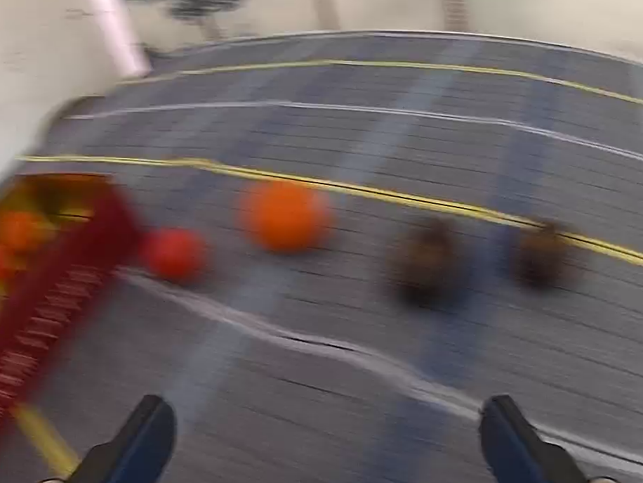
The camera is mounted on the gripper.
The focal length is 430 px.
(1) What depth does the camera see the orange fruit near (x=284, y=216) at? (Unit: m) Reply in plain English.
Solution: Looking through the camera, the orange fruit near (x=284, y=216) is about 0.219 m away.
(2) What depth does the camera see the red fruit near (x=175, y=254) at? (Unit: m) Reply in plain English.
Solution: Looking through the camera, the red fruit near (x=175, y=254) is about 0.223 m away.
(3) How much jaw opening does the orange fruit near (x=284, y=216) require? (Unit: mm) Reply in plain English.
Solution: The orange fruit near (x=284, y=216) is approximately 47 mm in width.
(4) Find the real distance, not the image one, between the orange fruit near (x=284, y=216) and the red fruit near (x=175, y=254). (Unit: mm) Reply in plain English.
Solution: The estimated distance from the red fruit near (x=175, y=254) to the orange fruit near (x=284, y=216) is 63 mm.
